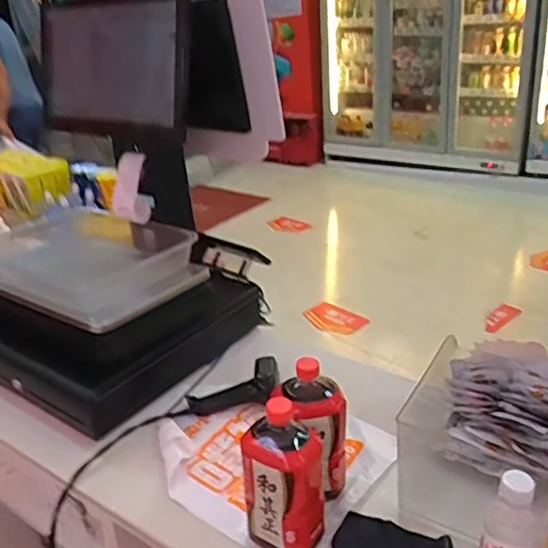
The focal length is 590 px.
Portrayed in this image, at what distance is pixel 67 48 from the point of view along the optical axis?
101.5 cm

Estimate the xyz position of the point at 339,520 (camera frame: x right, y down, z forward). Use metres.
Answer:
(0.085, 0.318, 0.764)

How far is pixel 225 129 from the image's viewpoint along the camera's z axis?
109.0 cm

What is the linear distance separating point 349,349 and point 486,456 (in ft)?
5.423

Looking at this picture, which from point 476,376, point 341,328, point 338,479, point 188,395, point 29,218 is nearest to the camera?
point 338,479

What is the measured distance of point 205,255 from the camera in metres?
1.264

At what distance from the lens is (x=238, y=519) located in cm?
76.2

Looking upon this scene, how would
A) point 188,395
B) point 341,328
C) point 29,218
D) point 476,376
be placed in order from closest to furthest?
point 476,376
point 188,395
point 29,218
point 341,328

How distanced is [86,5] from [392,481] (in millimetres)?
868

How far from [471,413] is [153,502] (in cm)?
45.6

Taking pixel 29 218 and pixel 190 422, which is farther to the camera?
pixel 29 218

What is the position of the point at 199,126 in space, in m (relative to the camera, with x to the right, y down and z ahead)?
(-0.142, -0.282, 1.121)

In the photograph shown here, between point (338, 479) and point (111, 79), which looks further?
point (111, 79)

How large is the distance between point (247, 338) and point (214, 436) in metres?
0.272

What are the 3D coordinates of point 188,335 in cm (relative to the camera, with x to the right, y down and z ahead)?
(-14.7, 10.5, 101.1)

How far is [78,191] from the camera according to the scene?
1.450 metres

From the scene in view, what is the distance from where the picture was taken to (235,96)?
1.045 meters

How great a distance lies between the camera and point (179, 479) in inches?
32.58

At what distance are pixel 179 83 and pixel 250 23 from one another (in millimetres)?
155

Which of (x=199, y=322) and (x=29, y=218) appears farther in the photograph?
(x=29, y=218)

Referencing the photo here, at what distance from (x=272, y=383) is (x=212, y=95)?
0.530 metres

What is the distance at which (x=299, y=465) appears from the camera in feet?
2.154

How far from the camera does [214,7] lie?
96.8 cm
